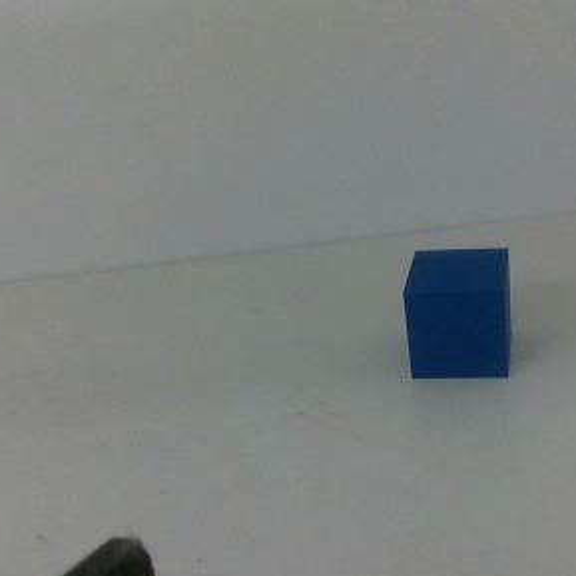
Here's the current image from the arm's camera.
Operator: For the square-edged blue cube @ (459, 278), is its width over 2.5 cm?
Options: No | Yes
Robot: Yes
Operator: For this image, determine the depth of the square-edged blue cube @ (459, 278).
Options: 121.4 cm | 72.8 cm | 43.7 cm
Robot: 43.7 cm
